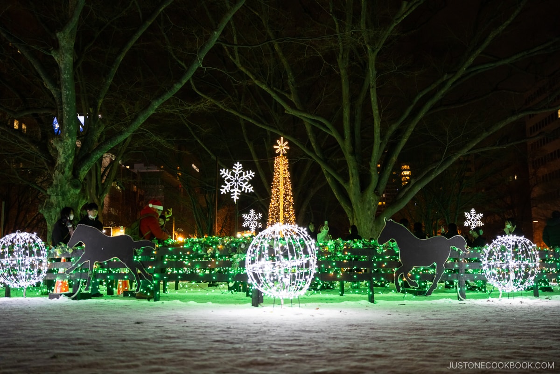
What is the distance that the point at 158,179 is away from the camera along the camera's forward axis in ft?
255

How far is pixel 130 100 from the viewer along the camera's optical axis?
23750 mm

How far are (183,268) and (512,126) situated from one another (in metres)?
22.5

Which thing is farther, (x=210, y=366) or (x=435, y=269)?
(x=435, y=269)

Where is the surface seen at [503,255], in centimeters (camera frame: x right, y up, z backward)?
(530, -163, -1425)

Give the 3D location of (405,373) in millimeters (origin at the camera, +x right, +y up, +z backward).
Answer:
(1076, -1602, -5164)

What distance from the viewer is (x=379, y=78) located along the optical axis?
2469 centimetres

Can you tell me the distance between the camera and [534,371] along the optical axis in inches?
210

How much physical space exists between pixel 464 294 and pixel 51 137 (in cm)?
1724

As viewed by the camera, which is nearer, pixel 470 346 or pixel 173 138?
pixel 470 346

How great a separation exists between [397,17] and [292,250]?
13038mm

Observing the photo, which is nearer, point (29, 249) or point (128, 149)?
point (29, 249)

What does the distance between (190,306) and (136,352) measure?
17.6ft

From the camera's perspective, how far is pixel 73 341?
689 cm

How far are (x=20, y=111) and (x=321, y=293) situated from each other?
40.1 feet

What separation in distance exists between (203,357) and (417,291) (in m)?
10.1

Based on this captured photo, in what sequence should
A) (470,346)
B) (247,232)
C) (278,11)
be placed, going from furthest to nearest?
1. (247,232)
2. (278,11)
3. (470,346)

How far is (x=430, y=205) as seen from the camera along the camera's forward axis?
138 feet

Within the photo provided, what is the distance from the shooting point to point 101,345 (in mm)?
6641

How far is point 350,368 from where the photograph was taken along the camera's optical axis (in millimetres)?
5367

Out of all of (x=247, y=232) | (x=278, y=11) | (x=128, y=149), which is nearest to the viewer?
(x=278, y=11)

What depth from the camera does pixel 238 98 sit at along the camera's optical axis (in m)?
29.6

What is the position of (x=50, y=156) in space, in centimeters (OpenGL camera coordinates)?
(-764, 102, -2003)
